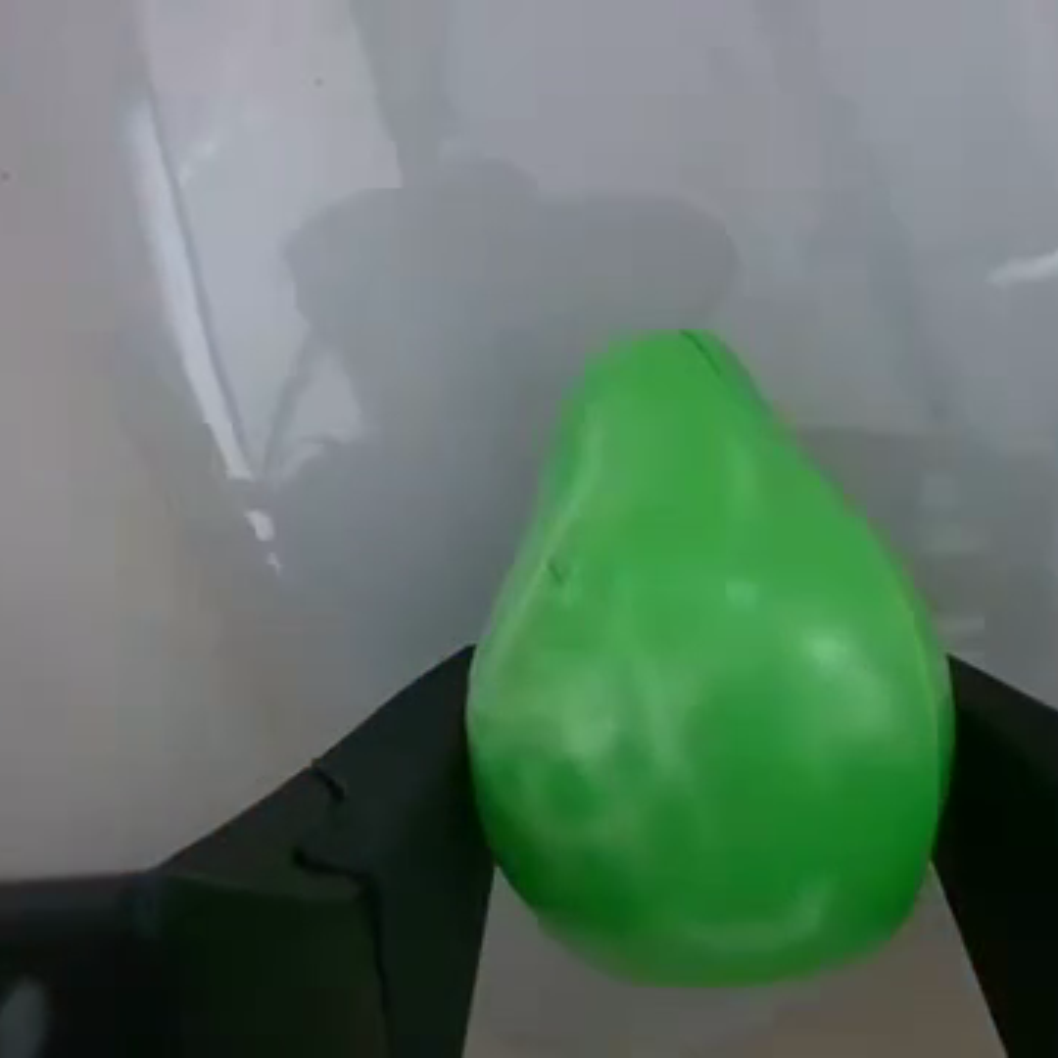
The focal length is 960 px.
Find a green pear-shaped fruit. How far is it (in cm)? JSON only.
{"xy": [712, 695], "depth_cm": 7.2}
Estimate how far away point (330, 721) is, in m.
0.118
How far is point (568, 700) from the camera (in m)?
0.075
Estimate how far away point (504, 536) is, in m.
0.115
